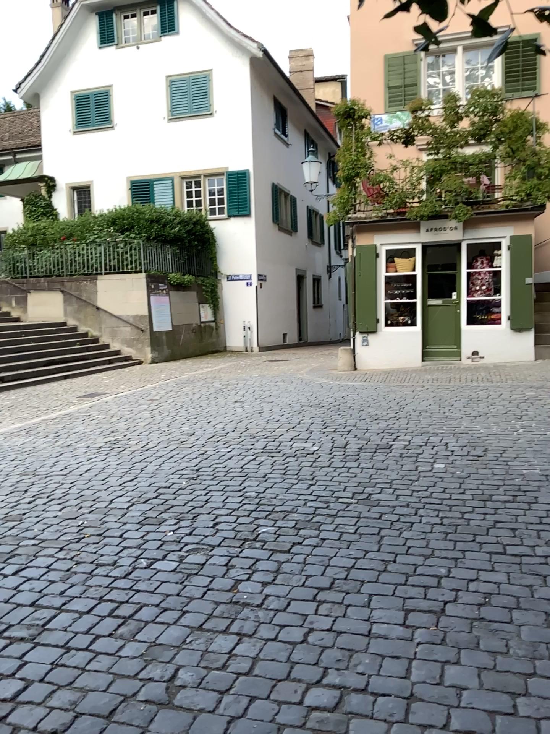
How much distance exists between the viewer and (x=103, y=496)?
15.4 feet

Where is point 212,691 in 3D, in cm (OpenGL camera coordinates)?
(-25, -125, -233)

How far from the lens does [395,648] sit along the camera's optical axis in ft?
8.36

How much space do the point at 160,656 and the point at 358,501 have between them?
2.08 meters

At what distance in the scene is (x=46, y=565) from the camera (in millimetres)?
3555

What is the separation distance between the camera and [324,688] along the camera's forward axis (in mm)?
2314

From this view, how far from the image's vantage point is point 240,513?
13.9 feet

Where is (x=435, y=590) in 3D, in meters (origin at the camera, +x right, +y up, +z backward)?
(0.79, -1.11, -3.00)

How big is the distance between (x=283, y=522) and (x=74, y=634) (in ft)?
5.20

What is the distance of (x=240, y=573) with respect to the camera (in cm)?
331

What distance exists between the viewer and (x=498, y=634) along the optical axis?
8.57ft

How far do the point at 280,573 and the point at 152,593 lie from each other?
2.25ft

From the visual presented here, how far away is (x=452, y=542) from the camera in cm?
356

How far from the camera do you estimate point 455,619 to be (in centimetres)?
274

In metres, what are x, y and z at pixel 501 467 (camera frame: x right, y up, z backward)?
(1.82, -0.83, -4.91)
